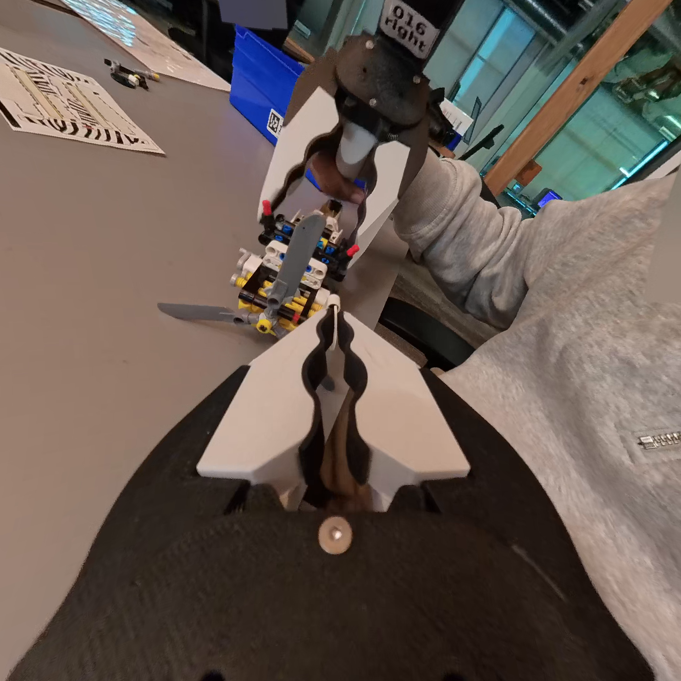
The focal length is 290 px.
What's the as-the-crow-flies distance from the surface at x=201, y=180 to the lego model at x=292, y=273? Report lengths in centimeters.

Measured point to point, the surface at x=201, y=180 and the lego model at x=292, y=273 are 23.2 centimetres apart.

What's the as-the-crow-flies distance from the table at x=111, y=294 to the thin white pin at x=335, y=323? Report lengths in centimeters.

Measured point to point, the table at x=111, y=294 and the thin white pin at x=335, y=323 are 13.1 centimetres apart.

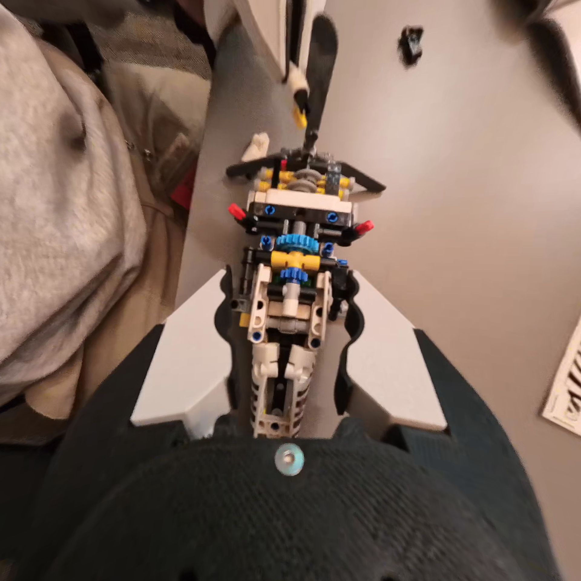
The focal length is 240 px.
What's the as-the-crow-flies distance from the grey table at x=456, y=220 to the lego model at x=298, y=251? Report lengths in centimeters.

Measured point to point, the grey table at x=456, y=220 and the lego model at x=298, y=251 are 13.8 centimetres apart.

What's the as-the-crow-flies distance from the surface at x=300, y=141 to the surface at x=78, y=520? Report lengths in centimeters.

Measured point to point, the surface at x=300, y=141 and the surface at x=78, y=520 are 21.7 centimetres apart.

